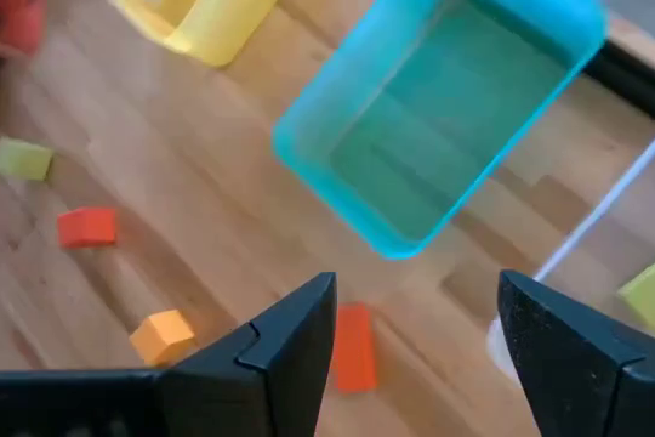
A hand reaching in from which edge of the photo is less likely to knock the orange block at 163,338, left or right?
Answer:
Right.
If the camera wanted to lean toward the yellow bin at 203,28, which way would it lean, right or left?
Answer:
Left.
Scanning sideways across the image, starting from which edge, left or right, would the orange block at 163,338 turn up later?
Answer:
Right.
